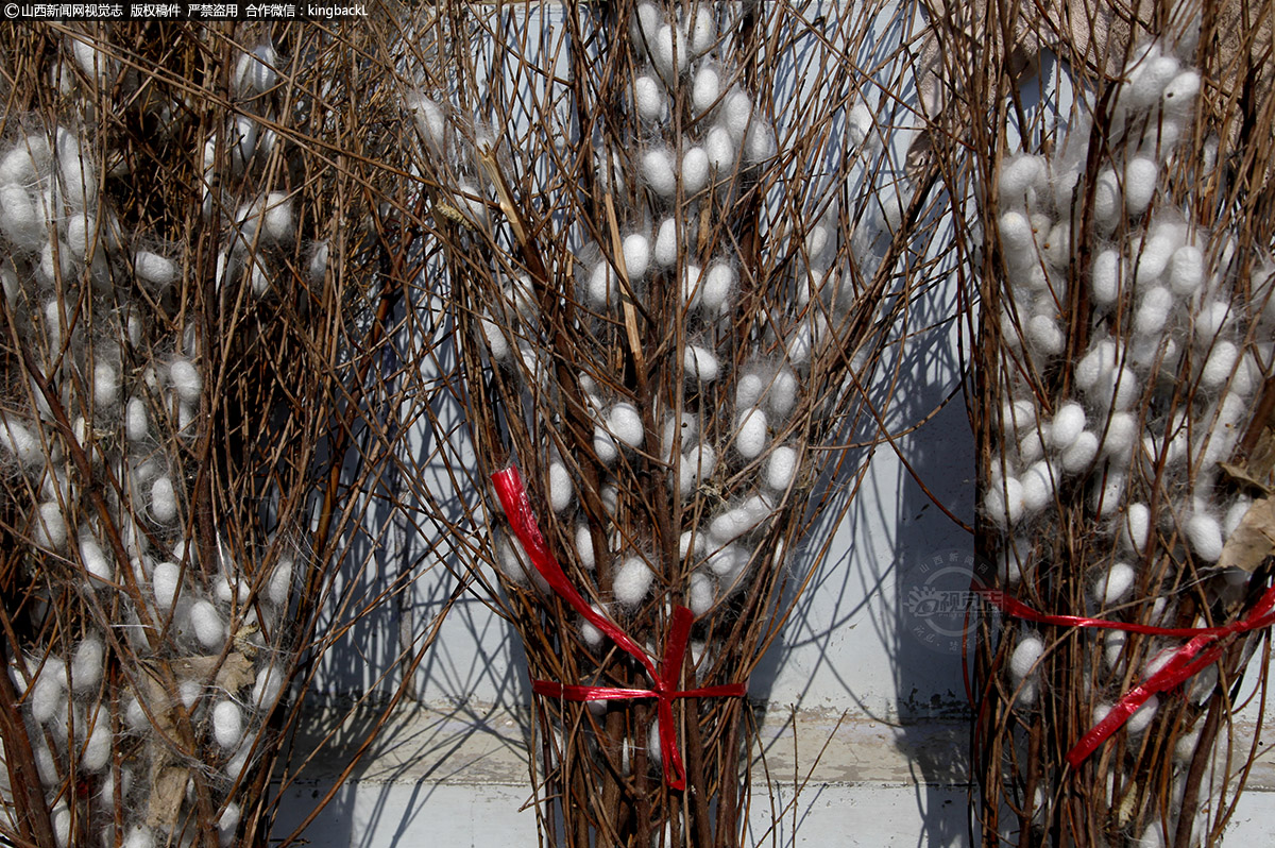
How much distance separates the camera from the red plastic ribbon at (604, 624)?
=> Its depth is about 68.1 cm.
